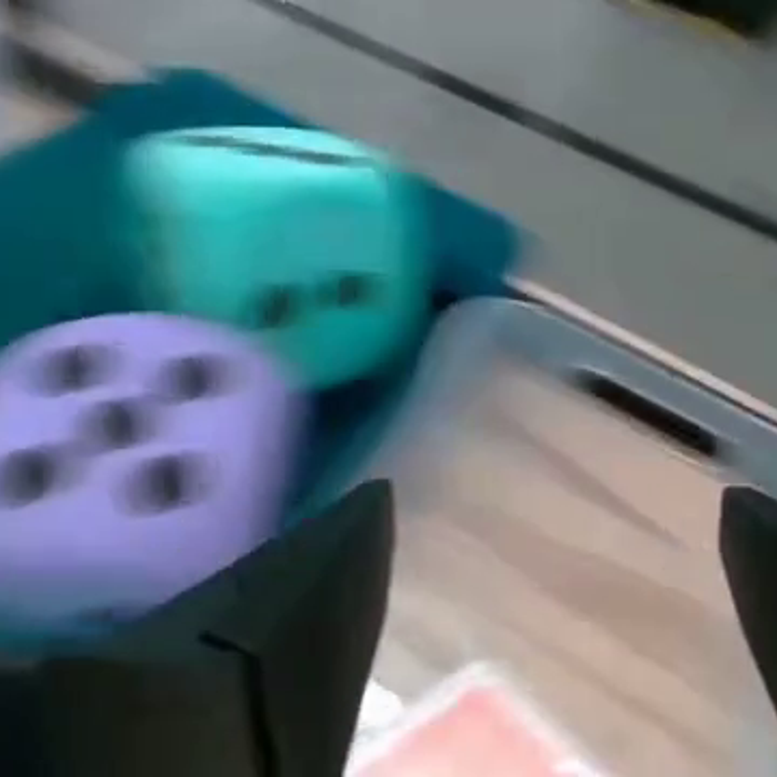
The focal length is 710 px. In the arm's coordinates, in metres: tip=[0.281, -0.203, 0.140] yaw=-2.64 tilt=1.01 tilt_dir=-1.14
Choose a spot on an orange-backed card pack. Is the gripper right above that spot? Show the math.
Orange-backed card pack: pixel (475, 730)
Where the gripper would land: (475, 715)
Gap right in the image ~ 0.000 m
Gap up in the image ~ -0.004 m
Image right, in the arm's axes = (cos(yaw), sin(yaw)) = (cos(-2.64), sin(-2.64)) = (-0.877, -0.481)
Image up, in the arm's axes = (-sin(yaw), cos(yaw)) = (0.481, -0.877)
Move = gap right * image right + gap up * image up = 0.000 * (-0.877, -0.481) + (-0.004) * (0.481, -0.877) = (-0.002, 0.004) m
Goal = tip + move = (0.281, -0.203) + (-0.002, 0.004) = (0.279, -0.199) m
Distance to move = sqrt((-0.002)**2 + 0.004**2) = 0.004 m
Lined up (within 0.02 m)? 0.004 < 0.02, so yes
